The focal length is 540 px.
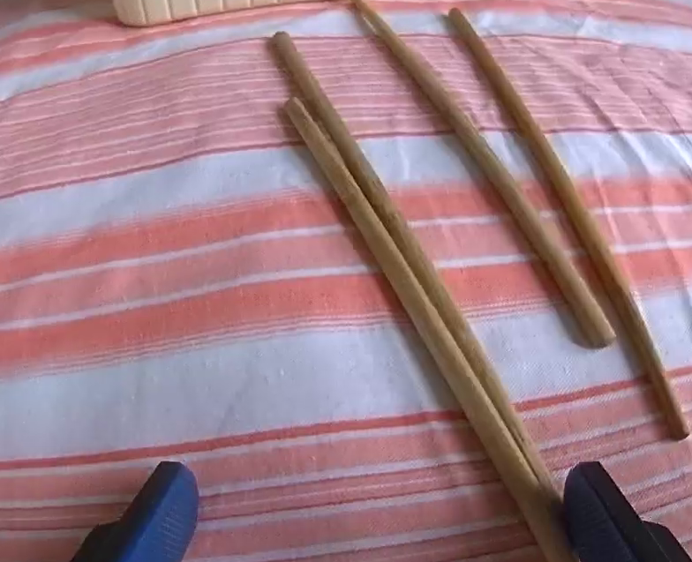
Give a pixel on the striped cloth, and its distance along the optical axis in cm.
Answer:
[30, 235], 17.1 cm

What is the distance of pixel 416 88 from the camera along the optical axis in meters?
0.217

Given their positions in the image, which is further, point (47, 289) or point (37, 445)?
point (47, 289)

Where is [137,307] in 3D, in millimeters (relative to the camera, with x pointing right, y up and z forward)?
(-61, -7, 150)

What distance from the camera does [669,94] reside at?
22.7 cm

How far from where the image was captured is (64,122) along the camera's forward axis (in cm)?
21.3

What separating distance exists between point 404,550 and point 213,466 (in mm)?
48

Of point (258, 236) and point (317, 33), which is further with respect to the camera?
point (317, 33)

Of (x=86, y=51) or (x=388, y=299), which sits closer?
(x=388, y=299)

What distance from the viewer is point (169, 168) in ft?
0.616

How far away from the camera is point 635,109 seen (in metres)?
0.216

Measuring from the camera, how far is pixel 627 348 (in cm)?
13.9

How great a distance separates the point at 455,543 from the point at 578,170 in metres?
0.141

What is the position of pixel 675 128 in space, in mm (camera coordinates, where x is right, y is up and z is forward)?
(148, 73, 209)

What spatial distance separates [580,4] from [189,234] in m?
0.276

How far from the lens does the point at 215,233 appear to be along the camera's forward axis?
0.167 m

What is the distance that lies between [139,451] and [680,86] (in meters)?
0.289

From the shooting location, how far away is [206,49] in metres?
0.240
